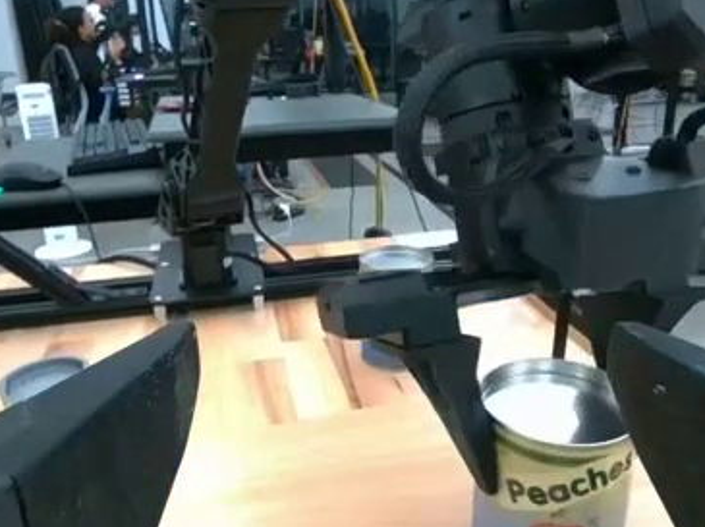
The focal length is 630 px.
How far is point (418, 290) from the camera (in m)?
0.238
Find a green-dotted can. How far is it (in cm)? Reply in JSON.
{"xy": [549, 522], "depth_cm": 25.0}
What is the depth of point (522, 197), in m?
0.244
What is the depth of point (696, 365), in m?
0.085
